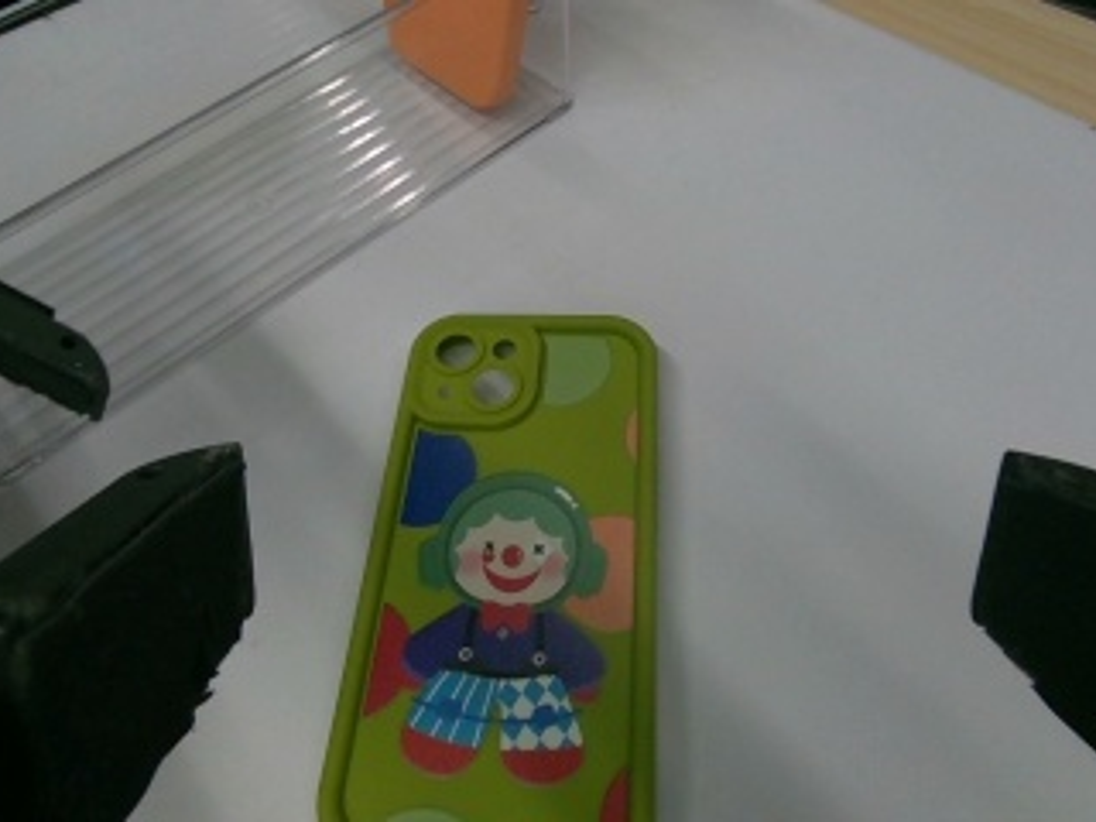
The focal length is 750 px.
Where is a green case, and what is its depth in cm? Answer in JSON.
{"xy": [494, 710], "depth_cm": 17.4}
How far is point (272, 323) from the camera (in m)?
0.254
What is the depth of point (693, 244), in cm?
25.4
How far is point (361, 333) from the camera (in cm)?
24.8
